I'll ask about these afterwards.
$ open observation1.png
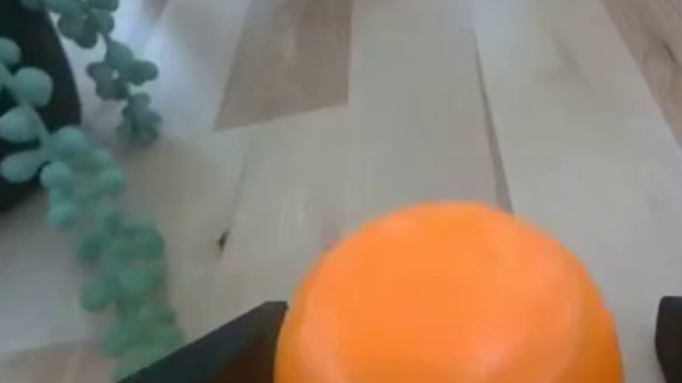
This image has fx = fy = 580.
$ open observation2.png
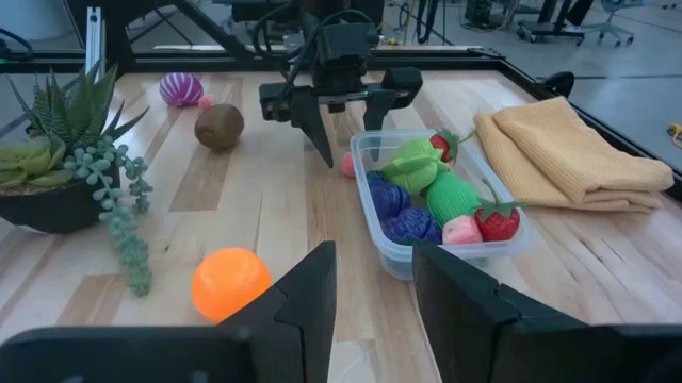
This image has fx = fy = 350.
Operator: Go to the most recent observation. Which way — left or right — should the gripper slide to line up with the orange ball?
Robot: Left
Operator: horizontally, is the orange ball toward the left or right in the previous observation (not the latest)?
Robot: Right
